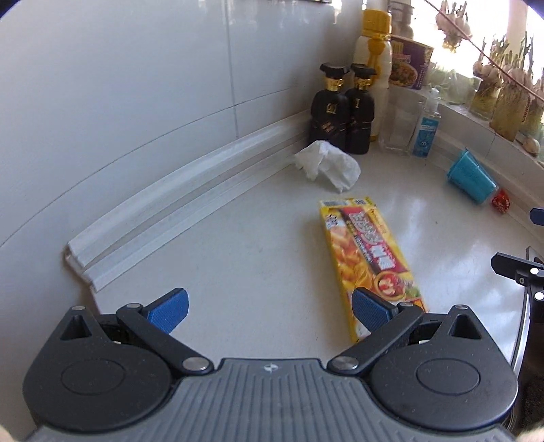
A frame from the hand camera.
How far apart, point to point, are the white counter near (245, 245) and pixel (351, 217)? 12.3 centimetres
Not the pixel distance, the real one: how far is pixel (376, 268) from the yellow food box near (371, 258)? 1.2 centimetres
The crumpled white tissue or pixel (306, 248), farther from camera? the crumpled white tissue
